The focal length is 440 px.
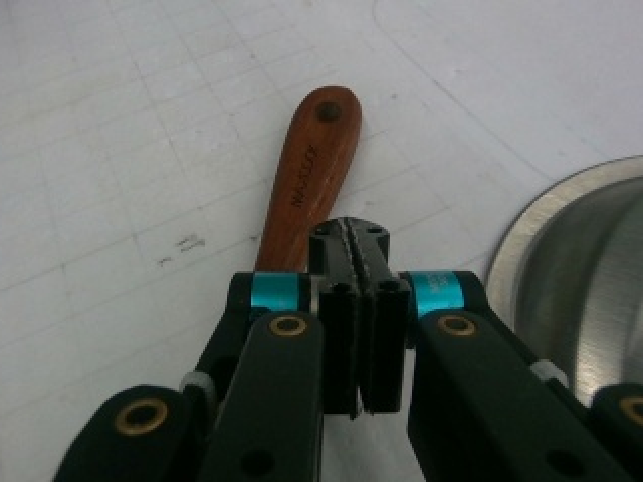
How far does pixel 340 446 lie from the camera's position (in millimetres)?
103

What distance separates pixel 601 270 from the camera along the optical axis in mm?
119

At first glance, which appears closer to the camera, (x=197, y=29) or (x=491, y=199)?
(x=491, y=199)

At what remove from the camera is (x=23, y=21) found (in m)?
0.21

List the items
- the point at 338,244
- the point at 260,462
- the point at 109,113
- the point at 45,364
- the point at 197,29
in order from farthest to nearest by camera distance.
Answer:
the point at 197,29, the point at 109,113, the point at 45,364, the point at 338,244, the point at 260,462

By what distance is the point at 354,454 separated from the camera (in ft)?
0.33

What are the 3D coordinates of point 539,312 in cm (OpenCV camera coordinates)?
(5.6, 1.8, 11.4)

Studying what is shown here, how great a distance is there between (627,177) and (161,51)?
0.18m

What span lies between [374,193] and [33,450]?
117 mm

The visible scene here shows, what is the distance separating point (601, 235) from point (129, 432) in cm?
12.8

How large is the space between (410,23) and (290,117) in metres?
0.08

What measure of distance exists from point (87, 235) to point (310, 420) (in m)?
0.12

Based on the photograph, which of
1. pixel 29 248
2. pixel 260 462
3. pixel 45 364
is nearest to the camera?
pixel 260 462

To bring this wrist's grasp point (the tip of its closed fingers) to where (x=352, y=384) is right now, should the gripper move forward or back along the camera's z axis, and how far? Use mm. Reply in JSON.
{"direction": "back", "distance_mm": 39}

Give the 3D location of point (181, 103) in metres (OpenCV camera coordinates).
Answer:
(-0.055, -0.054, 0.170)

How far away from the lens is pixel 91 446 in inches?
1.82

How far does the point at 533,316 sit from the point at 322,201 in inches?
2.50

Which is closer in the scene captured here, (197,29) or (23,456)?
(23,456)

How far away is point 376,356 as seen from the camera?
0.07 metres

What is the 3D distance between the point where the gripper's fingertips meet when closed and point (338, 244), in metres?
0.02

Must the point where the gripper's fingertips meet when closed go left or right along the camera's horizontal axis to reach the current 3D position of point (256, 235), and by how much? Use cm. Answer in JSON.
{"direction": "left", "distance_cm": 2.3}

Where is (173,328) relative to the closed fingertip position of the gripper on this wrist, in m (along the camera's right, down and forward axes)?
(-0.044, 0.018, 0.007)

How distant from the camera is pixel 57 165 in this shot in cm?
15.5

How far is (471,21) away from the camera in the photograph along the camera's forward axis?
190 mm

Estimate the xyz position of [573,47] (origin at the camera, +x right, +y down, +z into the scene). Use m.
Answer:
(0.100, -0.077, 0.178)

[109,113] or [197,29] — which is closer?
[109,113]

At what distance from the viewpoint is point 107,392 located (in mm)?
111
